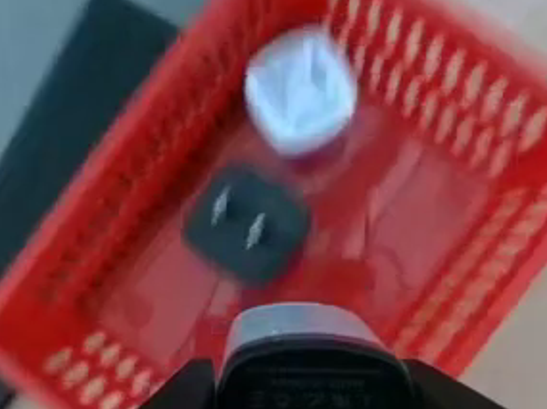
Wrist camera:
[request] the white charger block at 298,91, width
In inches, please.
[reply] Approximately 1.3 in.
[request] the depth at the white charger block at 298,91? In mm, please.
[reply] Approximately 181 mm.
